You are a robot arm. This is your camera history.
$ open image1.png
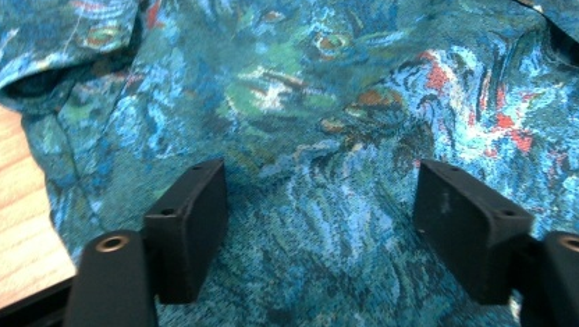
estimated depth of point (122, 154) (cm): 10.3
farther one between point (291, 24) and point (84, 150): point (291, 24)
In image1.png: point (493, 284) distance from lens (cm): 6.4
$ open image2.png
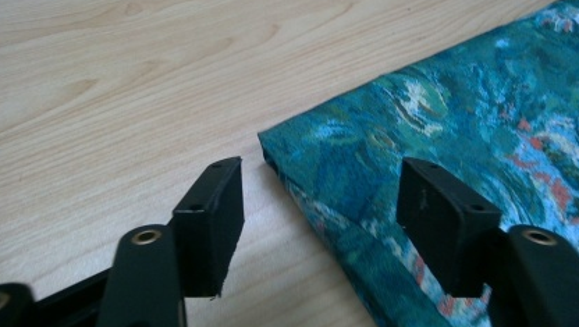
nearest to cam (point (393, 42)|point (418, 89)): point (418, 89)
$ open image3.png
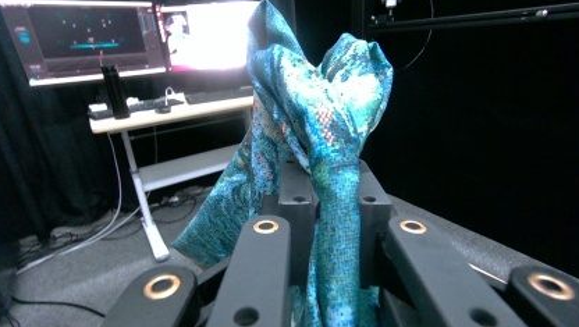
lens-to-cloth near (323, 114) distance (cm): 8.8
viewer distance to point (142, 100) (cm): 162.7
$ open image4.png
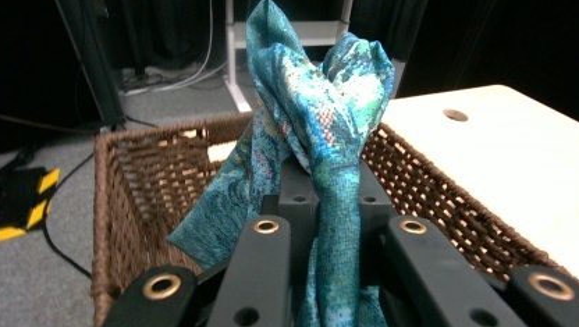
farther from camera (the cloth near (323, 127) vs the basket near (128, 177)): basket
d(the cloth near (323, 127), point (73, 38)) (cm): 124.7
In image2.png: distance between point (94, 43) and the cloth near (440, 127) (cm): 20.6
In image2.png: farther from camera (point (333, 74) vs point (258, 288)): point (333, 74)
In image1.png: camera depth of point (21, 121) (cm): 11.2
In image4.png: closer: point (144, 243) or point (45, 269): point (144, 243)
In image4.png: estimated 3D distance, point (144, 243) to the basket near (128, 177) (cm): 6.9
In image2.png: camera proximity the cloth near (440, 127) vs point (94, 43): cloth near (440, 127)
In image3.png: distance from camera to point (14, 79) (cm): 148.7
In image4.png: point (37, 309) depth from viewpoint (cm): 83.1
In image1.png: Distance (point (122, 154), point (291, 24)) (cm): 8.9
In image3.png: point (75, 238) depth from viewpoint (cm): 175.7
